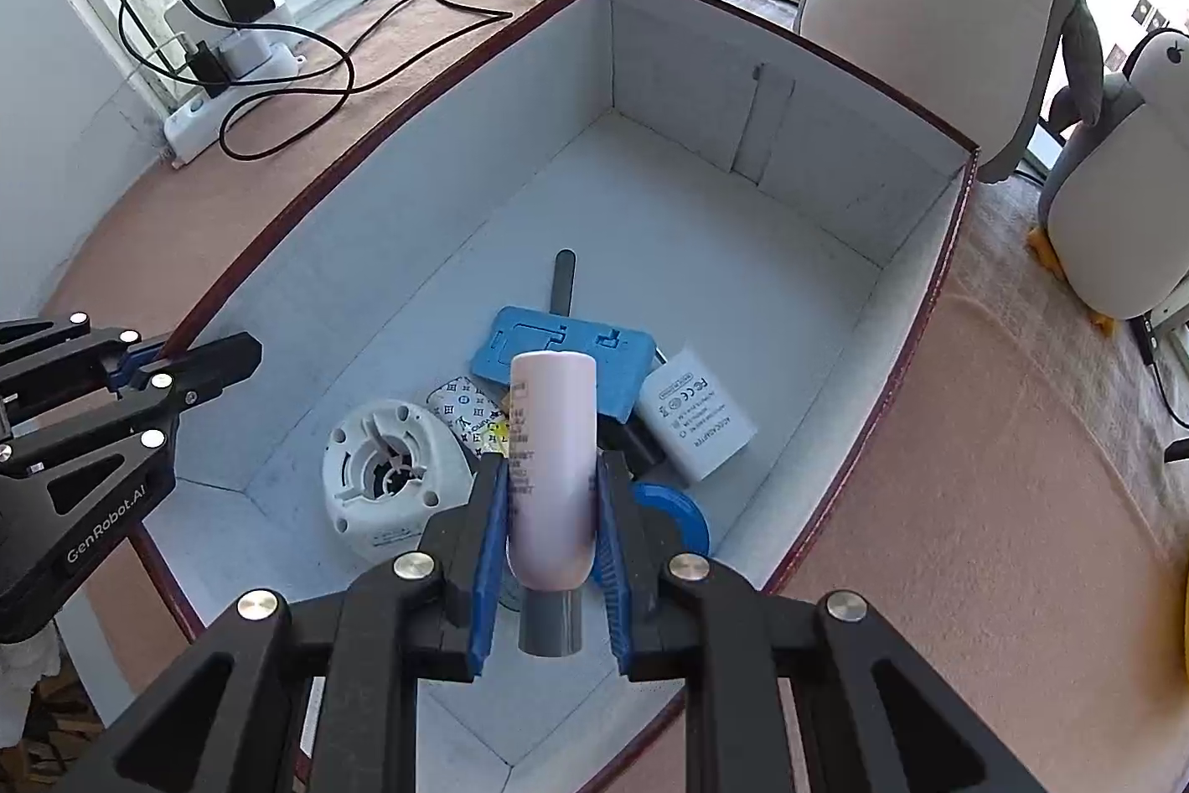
(1) How wide do my fingers need to spread to hold the white bottle at pixel [550, 545]? Answer in millimeters. Number only.
Solution: 19
(2) If I'm looking through this camera, how far away is the white bottle at pixel [550, 545]? Answer in millimeters. Number only.
Solution: 105
